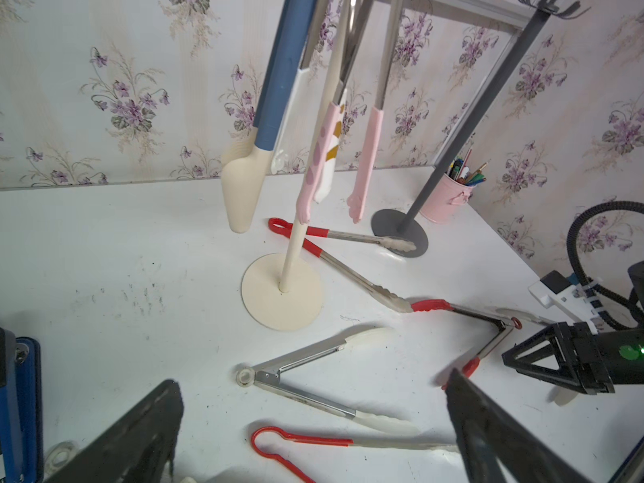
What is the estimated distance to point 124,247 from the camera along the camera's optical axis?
428 mm

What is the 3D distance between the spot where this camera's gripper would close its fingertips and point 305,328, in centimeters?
34.1

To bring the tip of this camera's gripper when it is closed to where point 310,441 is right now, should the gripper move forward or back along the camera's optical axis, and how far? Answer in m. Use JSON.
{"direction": "forward", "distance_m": 0.235}

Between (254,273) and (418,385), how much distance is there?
1.013 feet

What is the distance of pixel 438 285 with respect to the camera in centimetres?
56.6

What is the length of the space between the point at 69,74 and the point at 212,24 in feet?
0.72

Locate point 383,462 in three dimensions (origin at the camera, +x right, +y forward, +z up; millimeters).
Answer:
(78, 347, -261)

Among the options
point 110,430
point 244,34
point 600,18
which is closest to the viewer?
point 110,430

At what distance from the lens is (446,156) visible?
19.50 inches

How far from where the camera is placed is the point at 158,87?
447mm

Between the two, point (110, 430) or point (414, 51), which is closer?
point (110, 430)

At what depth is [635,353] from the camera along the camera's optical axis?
0.32 meters

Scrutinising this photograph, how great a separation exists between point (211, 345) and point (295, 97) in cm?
32.1

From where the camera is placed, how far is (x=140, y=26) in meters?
0.39

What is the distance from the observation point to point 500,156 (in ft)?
2.63

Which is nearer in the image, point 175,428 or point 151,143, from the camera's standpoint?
point 175,428

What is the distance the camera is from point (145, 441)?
0.07m

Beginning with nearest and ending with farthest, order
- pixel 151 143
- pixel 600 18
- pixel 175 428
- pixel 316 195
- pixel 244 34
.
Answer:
pixel 175 428 → pixel 316 195 → pixel 244 34 → pixel 151 143 → pixel 600 18

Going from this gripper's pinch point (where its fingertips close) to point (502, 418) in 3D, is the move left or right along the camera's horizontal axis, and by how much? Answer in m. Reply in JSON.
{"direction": "right", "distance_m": 0.049}

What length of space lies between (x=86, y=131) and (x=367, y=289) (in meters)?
0.55

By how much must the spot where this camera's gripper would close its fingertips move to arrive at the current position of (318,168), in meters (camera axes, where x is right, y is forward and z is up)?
(-0.001, 0.121, 0.104)

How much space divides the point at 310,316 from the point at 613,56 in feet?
2.66

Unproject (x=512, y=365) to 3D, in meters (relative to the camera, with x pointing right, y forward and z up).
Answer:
(0.268, 0.388, -0.163)

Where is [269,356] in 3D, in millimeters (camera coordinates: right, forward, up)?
(-75, 387, -153)

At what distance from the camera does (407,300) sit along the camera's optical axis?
0.52m

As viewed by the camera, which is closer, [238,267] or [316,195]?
[316,195]

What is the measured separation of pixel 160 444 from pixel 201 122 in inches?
21.56
